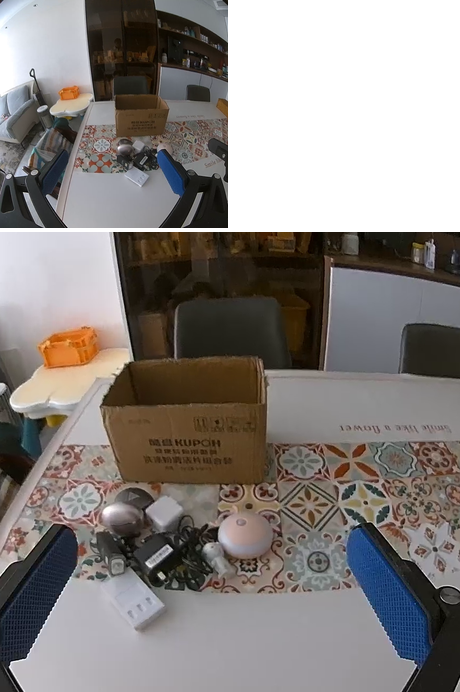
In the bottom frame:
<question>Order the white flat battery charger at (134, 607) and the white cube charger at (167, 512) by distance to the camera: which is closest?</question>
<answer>The white flat battery charger</answer>
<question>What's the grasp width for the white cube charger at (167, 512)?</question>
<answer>Approximately 4.7 cm</answer>
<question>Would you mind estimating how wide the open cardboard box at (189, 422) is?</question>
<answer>Approximately 22.5 cm</answer>
